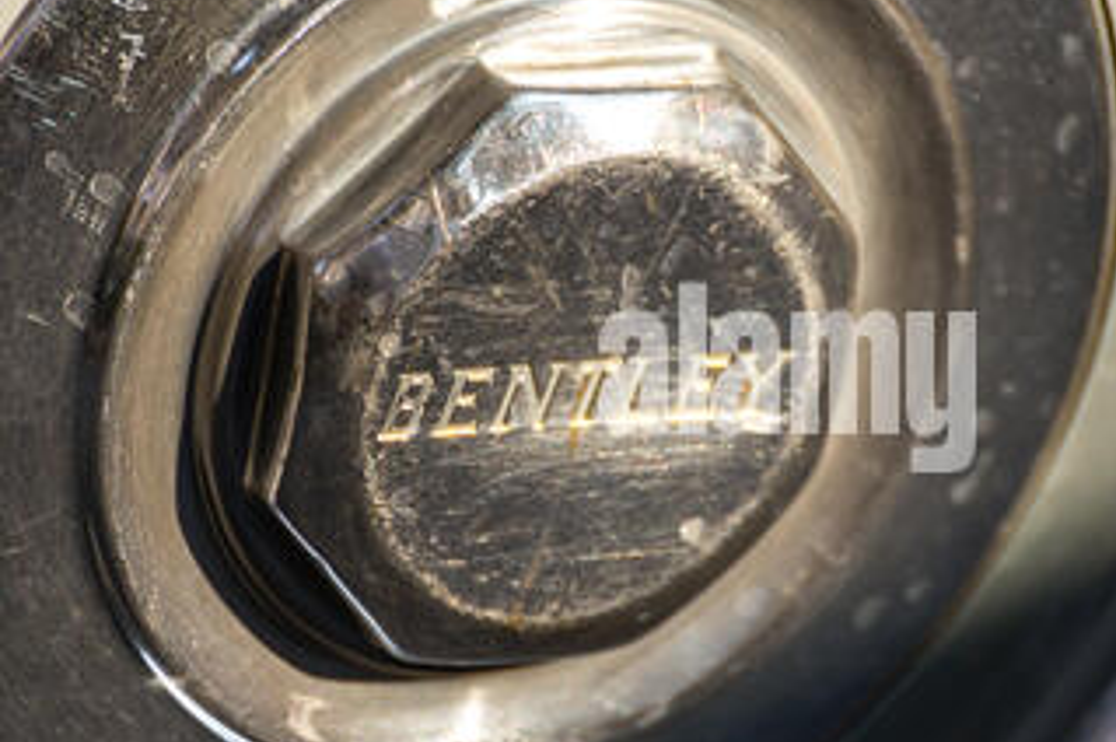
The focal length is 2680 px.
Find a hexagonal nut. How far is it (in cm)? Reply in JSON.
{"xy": [516, 372], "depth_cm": 30.8}
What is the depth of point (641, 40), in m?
0.311
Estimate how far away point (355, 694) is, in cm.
32.2
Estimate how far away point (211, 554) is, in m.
0.309
